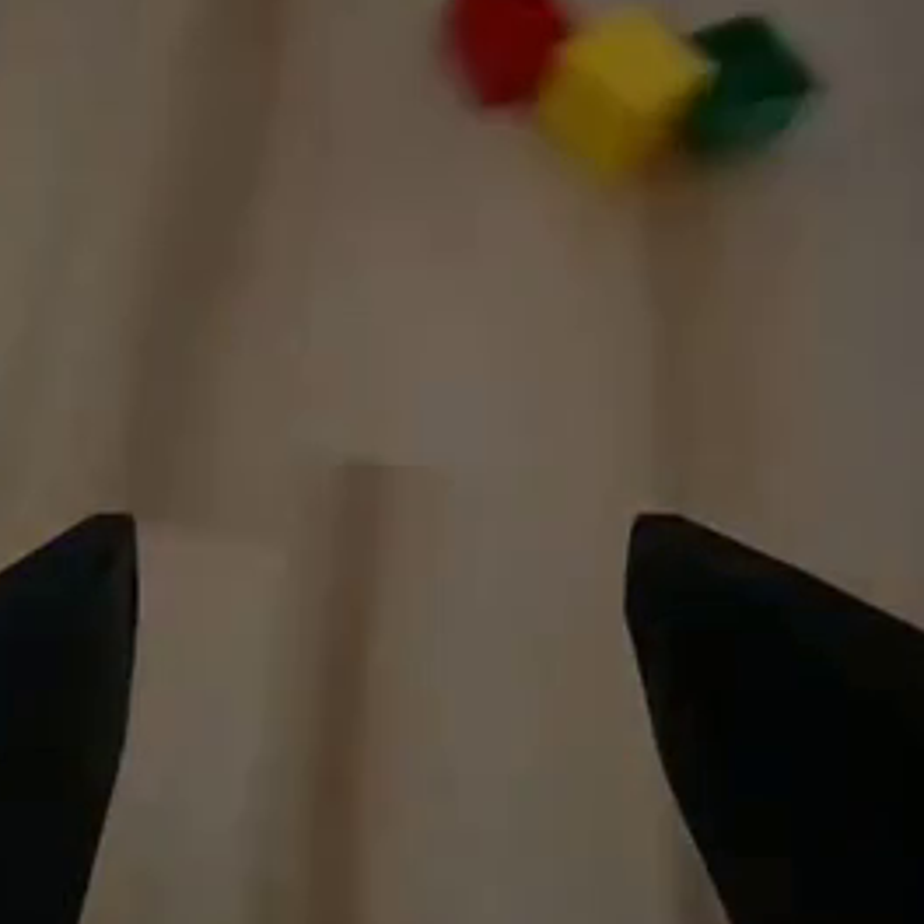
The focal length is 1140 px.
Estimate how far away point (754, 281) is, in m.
0.32
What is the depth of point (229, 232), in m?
0.31
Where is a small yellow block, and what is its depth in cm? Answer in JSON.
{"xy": [624, 82], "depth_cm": 31.0}
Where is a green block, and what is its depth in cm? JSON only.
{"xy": [757, 99], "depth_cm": 32.1}
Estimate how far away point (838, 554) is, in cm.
28.4
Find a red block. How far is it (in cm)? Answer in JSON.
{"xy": [509, 19], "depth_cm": 33.3}
